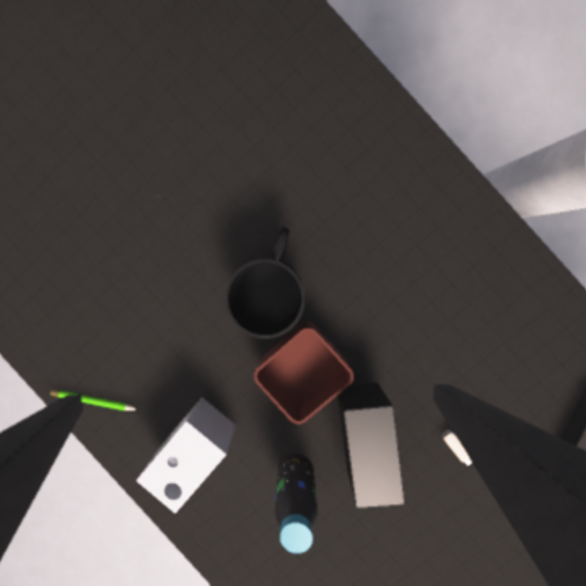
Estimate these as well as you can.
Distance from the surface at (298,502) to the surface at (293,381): 0.132 metres
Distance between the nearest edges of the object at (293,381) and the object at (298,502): 0.059 metres
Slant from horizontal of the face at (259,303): 0°
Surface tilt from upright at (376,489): 90°
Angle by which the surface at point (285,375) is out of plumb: 90°
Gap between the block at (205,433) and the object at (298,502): 0.071 metres
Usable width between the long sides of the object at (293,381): 0.074 metres
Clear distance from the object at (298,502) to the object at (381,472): 0.040 metres
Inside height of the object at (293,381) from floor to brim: 0.046 metres
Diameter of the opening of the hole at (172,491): 0.021 metres
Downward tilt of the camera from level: 85°
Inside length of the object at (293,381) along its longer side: 0.082 metres
